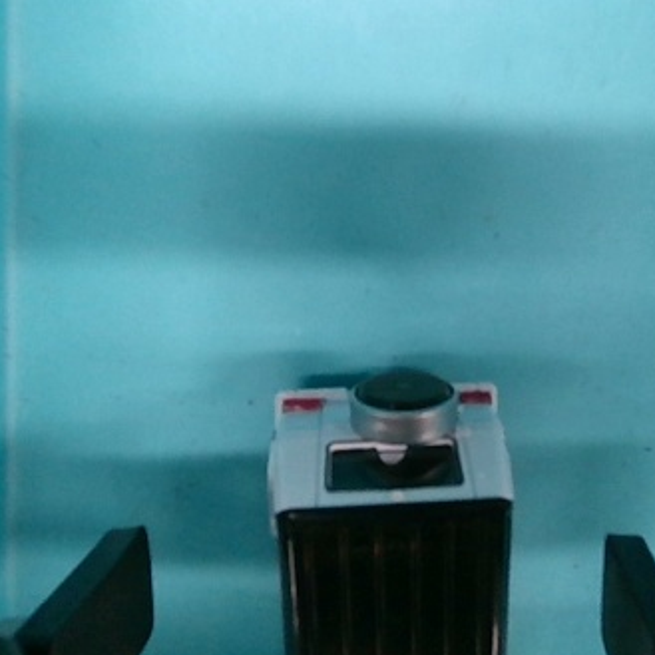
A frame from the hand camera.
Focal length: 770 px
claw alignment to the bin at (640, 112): Right 5.7 cm; up 9.4 cm
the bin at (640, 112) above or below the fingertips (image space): Above
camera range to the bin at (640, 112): 17.4 cm
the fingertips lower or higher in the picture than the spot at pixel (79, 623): Higher
